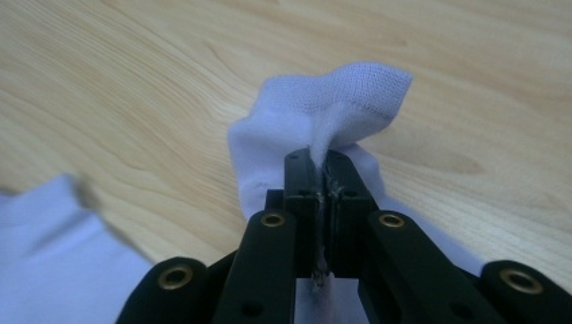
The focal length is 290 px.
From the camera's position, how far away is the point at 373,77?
9.0 cm

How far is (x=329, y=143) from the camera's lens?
3.97 inches

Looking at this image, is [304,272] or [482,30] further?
[482,30]

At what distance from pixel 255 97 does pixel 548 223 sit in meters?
0.164

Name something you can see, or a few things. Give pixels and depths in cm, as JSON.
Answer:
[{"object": "flat sock", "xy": [61, 236], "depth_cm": 15.4}]

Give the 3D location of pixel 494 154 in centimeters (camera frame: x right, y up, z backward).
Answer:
(10.9, 0.4, -15.1)

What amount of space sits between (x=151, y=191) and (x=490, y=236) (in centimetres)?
17.5

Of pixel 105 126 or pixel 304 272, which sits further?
pixel 105 126

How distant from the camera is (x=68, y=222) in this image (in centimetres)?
15.4

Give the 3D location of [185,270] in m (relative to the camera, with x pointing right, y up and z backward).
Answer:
(-0.020, -0.022, -0.059)

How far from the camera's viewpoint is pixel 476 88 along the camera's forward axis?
0.554 feet

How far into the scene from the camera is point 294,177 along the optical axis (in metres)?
0.084

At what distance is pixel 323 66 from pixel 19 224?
195 mm

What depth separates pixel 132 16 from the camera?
0.757 feet

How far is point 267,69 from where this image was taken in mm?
192

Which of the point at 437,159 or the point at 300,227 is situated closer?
the point at 300,227

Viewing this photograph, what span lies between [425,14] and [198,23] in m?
0.161

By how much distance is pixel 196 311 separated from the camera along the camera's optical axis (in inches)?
2.03
